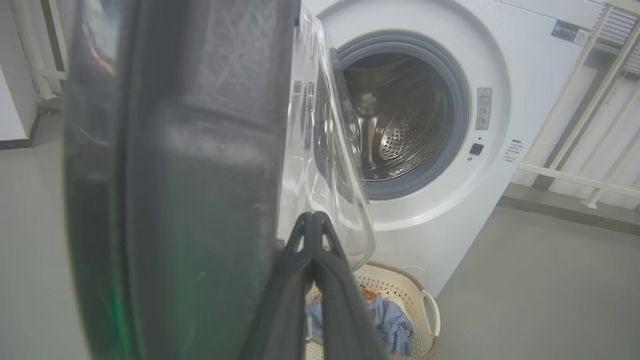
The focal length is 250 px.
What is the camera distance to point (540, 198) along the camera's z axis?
1.43 metres

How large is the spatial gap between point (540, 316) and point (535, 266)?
29.3 centimetres

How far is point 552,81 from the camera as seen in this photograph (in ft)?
1.39

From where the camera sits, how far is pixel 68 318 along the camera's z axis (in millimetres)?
515

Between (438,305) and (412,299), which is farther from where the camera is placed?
(438,305)

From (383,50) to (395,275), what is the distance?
0.51 m

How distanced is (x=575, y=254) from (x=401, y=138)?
1.22 meters

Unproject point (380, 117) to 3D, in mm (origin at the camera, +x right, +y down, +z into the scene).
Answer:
(128, -162, 522)

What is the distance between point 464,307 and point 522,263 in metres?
0.45

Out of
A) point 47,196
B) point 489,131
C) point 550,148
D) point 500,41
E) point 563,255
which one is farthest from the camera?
point 550,148

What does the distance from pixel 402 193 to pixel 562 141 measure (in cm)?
146.1

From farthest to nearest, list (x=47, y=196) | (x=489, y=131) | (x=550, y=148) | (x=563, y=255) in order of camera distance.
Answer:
1. (x=550, y=148)
2. (x=563, y=255)
3. (x=47, y=196)
4. (x=489, y=131)

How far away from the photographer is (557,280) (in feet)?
2.99

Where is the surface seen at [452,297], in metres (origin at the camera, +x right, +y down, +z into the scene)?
(0.416, 0.325, 0.763)

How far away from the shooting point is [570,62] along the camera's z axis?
0.41m

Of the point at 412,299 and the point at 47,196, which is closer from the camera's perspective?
the point at 412,299

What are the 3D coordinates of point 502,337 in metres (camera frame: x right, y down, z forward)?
(0.508, 0.401, 0.665)

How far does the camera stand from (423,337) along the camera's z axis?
514 mm

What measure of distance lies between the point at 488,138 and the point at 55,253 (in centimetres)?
112.9

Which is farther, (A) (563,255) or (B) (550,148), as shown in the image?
(B) (550,148)

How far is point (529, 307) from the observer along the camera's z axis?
2.541 feet

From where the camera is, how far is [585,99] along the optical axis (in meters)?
1.23

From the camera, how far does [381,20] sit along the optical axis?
41.9cm
